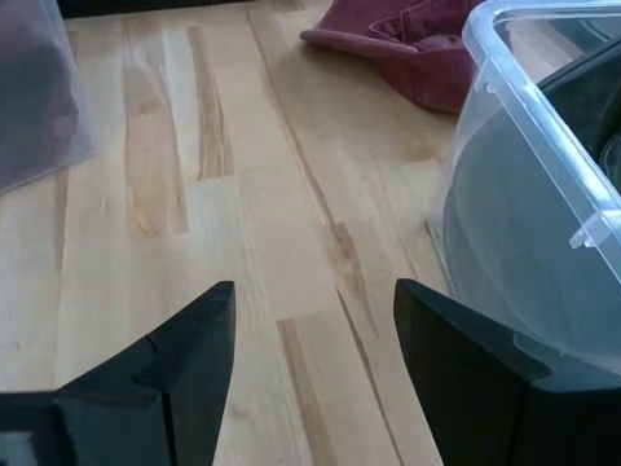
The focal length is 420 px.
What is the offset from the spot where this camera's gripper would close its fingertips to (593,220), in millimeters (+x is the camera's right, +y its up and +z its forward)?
(88, 22, 32)

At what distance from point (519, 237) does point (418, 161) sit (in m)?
0.15

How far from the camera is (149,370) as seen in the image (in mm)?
62

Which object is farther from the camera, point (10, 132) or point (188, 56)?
point (188, 56)

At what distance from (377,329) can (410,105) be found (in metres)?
0.23

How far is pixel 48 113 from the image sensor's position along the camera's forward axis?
0.935ft

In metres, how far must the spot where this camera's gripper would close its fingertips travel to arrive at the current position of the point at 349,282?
0.18

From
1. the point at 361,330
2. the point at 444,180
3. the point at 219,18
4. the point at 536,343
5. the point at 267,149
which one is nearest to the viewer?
the point at 536,343

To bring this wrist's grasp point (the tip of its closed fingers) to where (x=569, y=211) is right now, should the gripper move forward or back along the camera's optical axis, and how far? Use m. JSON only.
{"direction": "forward", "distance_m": 0.064}

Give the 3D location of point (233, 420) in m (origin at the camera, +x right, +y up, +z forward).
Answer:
(-0.042, -0.102, 0.228)

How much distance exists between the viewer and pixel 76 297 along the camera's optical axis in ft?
0.86

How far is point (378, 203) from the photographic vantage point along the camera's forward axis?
328mm

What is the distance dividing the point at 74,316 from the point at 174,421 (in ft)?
0.77

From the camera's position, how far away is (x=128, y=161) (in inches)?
13.17

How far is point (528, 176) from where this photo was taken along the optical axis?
197 mm

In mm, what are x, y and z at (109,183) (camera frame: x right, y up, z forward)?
(-157, 39, 319)

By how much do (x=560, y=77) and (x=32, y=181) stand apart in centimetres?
36.0

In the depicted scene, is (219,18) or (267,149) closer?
(267,149)

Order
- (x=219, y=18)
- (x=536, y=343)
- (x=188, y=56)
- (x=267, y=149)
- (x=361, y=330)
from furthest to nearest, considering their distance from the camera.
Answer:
(x=219, y=18), (x=188, y=56), (x=267, y=149), (x=361, y=330), (x=536, y=343)

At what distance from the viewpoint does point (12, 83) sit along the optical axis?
25.4cm

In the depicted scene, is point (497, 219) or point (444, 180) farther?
point (444, 180)

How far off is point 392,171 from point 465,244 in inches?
3.82

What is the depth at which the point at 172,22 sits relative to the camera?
18.27 inches

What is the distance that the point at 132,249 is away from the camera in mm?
286

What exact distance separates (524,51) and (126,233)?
0.27 metres

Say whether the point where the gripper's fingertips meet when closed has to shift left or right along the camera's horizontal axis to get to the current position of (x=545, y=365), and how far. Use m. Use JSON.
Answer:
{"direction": "right", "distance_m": 0.032}

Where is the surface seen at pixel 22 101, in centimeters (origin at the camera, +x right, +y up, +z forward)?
(-19.1, 8.7, 26.7)
